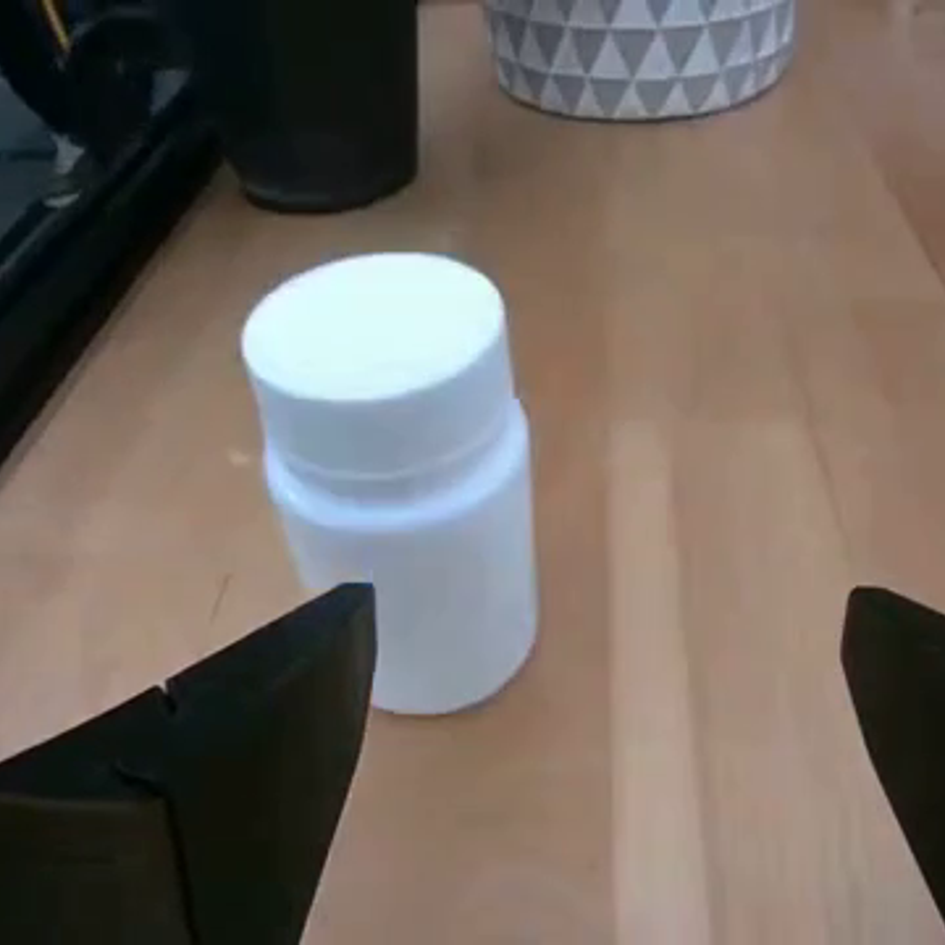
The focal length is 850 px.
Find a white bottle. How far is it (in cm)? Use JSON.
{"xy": [374, 339], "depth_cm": 11.6}
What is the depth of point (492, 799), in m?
0.139
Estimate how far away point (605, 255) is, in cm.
26.2
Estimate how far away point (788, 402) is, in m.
0.207
